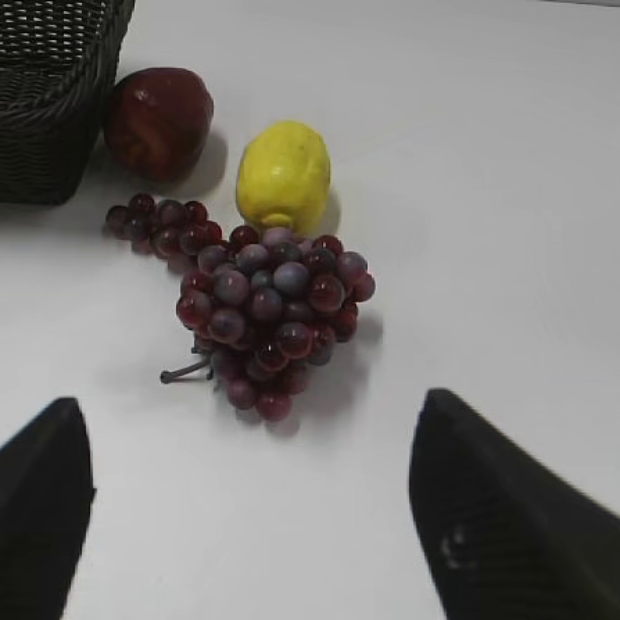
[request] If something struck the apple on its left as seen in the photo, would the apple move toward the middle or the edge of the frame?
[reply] The middle.
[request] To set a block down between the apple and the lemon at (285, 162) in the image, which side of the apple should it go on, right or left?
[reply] Right.
